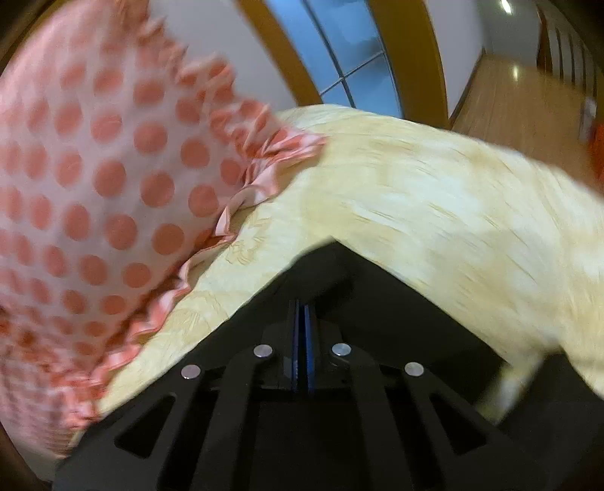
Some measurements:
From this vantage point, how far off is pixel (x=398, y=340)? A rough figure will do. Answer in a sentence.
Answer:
That's 9 cm.
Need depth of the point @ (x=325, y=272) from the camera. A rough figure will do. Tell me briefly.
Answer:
Roughly 13 cm.
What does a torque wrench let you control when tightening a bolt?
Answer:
How much turning force is applied.
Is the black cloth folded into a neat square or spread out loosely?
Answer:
The black cloth is spread out loosely.
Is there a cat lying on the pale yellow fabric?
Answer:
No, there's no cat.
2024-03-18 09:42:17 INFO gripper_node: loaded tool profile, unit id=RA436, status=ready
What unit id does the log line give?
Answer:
The unit id in the log line is RA436.
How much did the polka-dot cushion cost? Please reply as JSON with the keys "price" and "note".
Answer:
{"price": null, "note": "The photo can't show what the cushion cost."}
